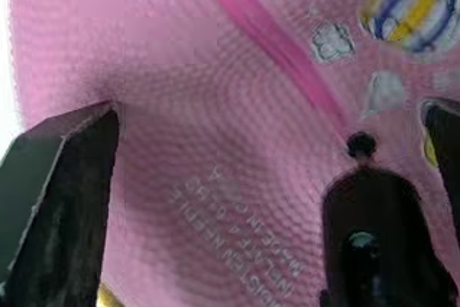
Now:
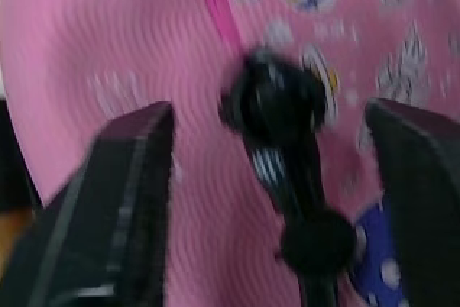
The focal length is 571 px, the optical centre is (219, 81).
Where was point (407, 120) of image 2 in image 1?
on the gripper
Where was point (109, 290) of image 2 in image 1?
on the gripper
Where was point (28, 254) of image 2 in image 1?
on the gripper
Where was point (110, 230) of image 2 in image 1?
on the gripper
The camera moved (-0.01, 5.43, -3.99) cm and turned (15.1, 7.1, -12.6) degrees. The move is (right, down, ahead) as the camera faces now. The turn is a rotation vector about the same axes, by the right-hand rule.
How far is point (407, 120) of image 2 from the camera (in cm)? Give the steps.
Same point in image 1: it moves with the camera, so can't triangulate
Depth by eye ≈ 8.9 cm
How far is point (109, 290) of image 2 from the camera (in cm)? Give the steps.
Same point in image 1: it moves with the camera, so can't triangulate
Depth by eye ≈ 5.9 cm
